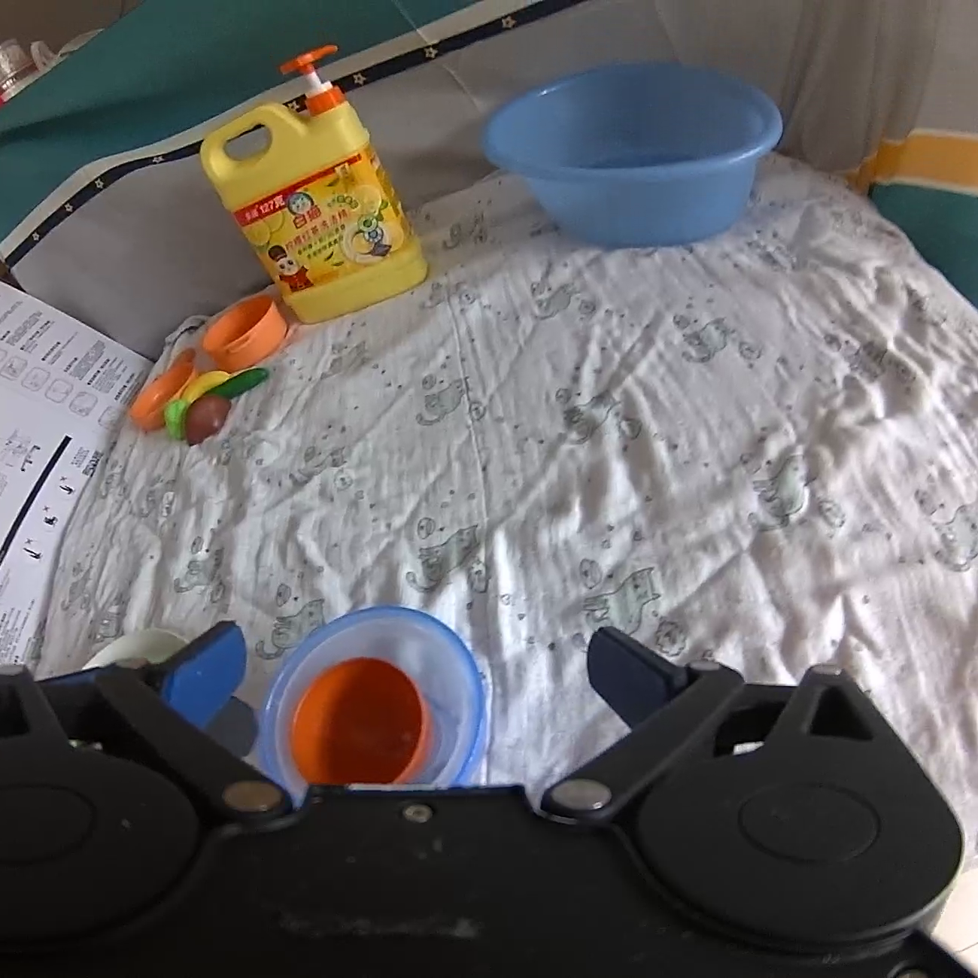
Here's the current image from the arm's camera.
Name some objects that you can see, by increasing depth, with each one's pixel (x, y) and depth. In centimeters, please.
blue plastic bowl: [443, 669], 22.6 cm
orange bowl: [360, 721], 24.2 cm
white bowl: [153, 645], 34.0 cm
yellow detergent bottle: [318, 208], 45.5 cm
blue plastic bowl: [659, 153], 47.9 cm
orange bowl: [252, 329], 52.8 cm
orange bowl: [147, 410], 59.6 cm

